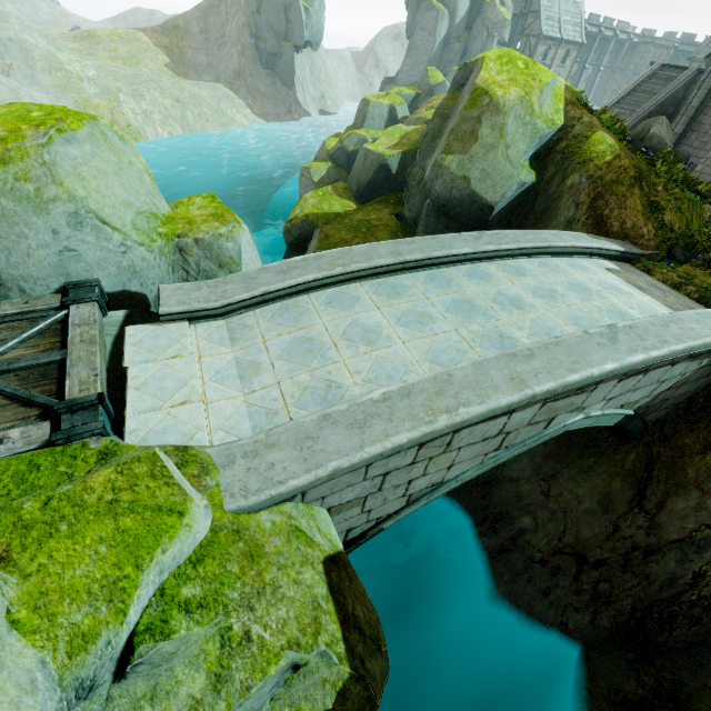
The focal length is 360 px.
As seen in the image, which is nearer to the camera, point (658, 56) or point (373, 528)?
point (373, 528)

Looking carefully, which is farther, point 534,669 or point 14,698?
point 534,669

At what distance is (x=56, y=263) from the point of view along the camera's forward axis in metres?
5.22

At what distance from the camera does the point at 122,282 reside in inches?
231

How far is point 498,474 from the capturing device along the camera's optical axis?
11211 millimetres

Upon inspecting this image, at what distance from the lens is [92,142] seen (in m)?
5.32

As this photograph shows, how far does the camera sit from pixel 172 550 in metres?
2.63

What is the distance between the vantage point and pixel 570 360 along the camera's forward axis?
14.9ft

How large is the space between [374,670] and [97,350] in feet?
15.5

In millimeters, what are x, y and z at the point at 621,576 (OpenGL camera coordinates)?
(6537, -5418, -8734)

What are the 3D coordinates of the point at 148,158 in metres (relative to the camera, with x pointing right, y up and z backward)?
(-20.91, 19.90, -35.88)

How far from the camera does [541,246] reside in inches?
286

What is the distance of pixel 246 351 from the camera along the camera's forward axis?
508 centimetres

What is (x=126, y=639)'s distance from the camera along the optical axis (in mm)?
2344

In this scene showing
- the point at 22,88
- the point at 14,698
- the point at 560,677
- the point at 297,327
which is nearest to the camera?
the point at 14,698

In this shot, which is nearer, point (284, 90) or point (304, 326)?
point (304, 326)

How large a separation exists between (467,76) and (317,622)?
14.0 m

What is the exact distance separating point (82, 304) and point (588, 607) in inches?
507

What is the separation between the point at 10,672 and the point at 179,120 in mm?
50288

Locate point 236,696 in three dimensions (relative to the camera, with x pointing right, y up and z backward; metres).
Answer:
(-0.89, -2.53, -2.65)

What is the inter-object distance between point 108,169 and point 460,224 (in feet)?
32.2

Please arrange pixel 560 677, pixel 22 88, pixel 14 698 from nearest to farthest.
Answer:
pixel 14 698 → pixel 560 677 → pixel 22 88

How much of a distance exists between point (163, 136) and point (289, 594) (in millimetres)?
47650
